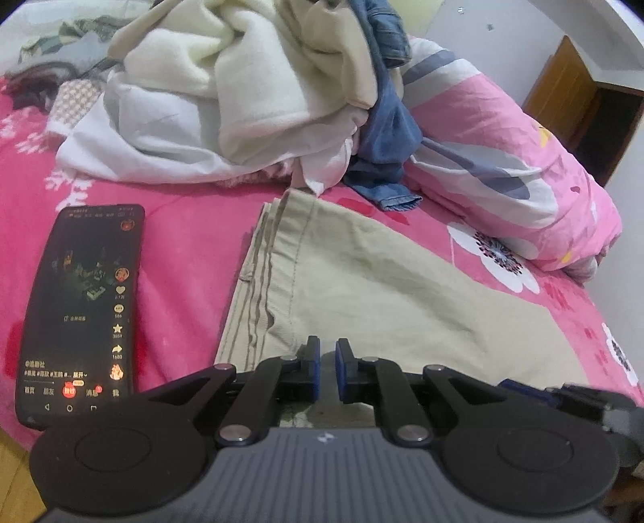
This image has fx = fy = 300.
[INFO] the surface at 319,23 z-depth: 22cm
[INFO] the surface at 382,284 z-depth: 19cm
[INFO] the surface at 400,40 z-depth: 25cm
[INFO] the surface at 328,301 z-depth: 18cm
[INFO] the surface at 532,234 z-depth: 51cm
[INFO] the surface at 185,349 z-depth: 15cm
